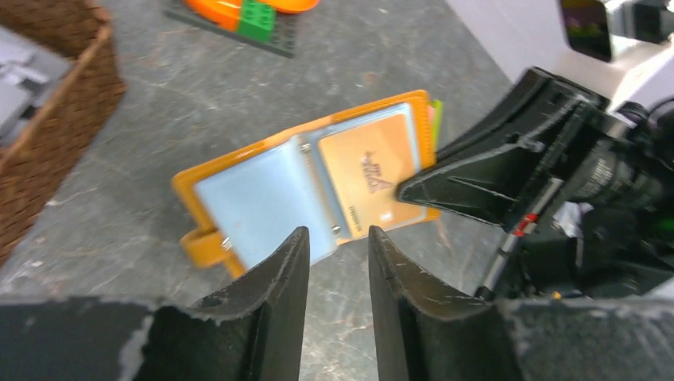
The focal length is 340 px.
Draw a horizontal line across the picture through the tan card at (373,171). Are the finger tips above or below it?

below

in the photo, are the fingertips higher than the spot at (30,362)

yes

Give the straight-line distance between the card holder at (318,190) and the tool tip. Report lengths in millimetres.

77

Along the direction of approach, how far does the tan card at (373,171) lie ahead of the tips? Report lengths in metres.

0.07

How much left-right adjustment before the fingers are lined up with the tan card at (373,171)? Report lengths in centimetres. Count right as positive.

2

